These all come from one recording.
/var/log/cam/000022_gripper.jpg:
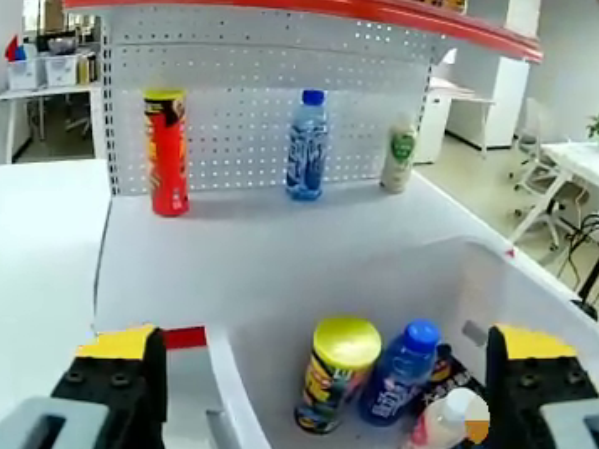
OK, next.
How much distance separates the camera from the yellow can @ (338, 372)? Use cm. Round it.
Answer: 34
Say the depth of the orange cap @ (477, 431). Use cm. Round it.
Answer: 39
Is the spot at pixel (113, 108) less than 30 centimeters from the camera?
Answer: no
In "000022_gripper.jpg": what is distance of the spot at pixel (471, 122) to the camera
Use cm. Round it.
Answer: 404
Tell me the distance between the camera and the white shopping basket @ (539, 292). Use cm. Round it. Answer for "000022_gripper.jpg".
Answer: 40
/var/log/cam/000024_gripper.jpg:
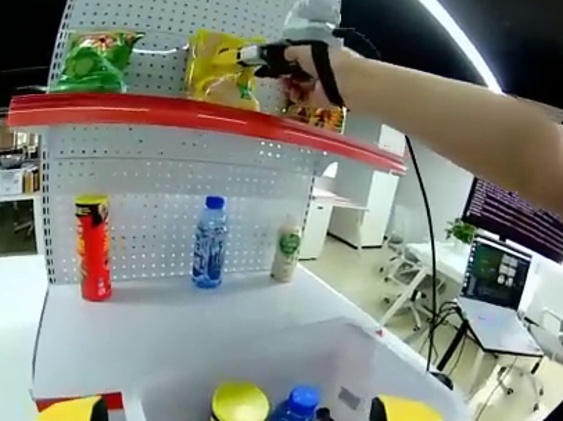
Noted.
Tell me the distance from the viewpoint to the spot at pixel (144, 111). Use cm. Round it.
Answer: 30
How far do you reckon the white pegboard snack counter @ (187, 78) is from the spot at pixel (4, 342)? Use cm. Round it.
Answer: 76
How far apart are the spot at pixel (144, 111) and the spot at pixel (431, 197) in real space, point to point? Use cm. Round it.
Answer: 524
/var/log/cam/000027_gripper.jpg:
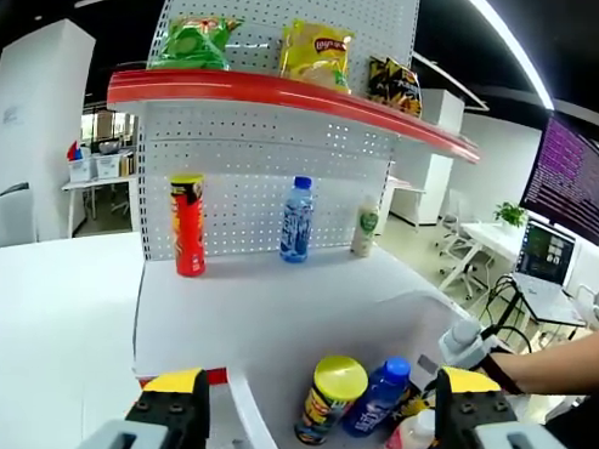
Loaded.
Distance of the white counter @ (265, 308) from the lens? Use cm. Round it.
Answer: 46
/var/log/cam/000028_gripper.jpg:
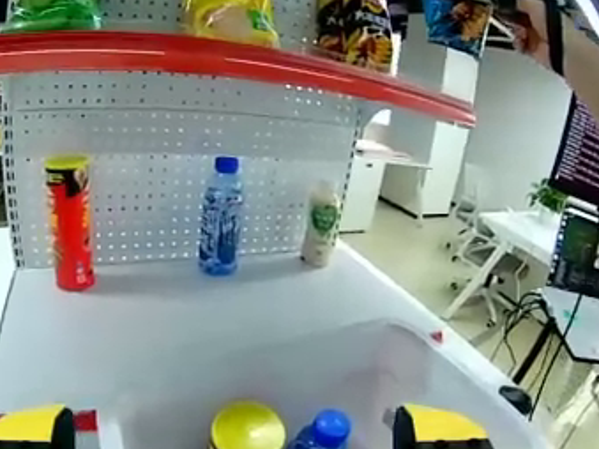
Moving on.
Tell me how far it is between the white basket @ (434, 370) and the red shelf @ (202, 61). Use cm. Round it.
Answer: 46
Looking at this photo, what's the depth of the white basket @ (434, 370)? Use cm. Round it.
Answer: 45
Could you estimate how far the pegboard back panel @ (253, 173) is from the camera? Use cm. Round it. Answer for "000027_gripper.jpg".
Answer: 61
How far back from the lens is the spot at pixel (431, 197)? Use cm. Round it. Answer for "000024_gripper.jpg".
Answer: 471
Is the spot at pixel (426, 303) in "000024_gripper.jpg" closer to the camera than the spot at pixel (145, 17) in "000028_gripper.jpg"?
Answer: no
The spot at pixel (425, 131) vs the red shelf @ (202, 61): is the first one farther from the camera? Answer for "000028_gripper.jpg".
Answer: yes
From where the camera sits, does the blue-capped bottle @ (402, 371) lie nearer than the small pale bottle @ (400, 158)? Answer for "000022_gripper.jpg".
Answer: yes
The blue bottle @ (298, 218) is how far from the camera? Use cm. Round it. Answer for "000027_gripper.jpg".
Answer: 59
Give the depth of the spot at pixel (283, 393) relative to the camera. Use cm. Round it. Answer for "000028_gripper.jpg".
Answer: 42
